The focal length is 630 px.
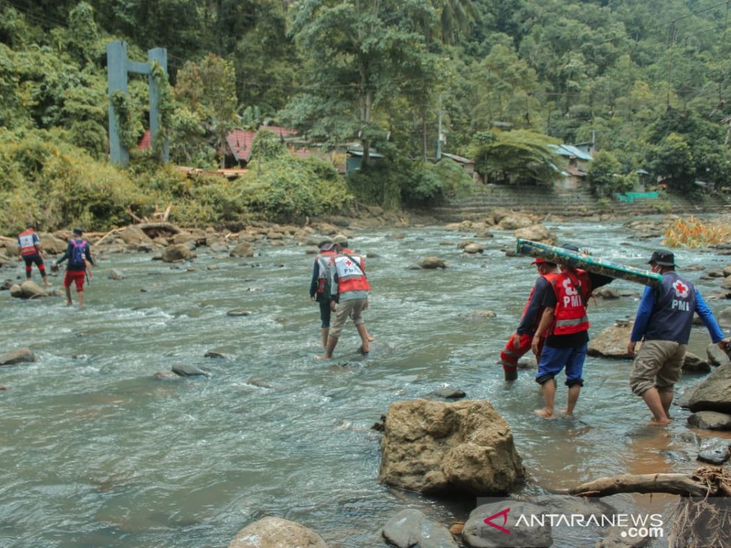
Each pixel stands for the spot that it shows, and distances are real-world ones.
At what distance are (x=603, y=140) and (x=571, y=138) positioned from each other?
241 inches

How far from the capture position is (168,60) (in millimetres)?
45364

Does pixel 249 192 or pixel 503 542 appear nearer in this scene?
pixel 503 542

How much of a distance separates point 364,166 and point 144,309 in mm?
30042

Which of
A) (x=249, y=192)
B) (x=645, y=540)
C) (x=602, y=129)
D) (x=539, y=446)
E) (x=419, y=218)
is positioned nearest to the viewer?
(x=645, y=540)

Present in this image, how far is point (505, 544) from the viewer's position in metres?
4.04

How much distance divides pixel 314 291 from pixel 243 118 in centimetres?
3321

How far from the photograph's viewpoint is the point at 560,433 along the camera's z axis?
6.19 meters

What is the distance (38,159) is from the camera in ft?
92.7

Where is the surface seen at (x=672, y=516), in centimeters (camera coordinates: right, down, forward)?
(200, 158, 418)

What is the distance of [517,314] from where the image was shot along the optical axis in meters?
12.3

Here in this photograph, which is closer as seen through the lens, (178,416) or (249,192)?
(178,416)

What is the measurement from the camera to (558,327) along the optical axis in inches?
251

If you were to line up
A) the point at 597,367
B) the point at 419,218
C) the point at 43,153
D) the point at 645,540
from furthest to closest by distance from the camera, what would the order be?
1. the point at 419,218
2. the point at 43,153
3. the point at 597,367
4. the point at 645,540

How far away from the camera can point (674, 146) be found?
53.7 meters

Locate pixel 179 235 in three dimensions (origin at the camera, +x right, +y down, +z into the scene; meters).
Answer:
(-7.98, -1.63, 26.96)

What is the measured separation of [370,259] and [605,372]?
570 inches

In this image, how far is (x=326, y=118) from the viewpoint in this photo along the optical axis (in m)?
37.6

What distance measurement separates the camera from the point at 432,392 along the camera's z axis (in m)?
7.44

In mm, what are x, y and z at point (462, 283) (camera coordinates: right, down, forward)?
(2510, 256, 16432)

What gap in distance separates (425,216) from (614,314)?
31.0 meters

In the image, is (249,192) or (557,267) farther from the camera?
(249,192)

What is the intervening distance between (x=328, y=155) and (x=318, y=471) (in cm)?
3928
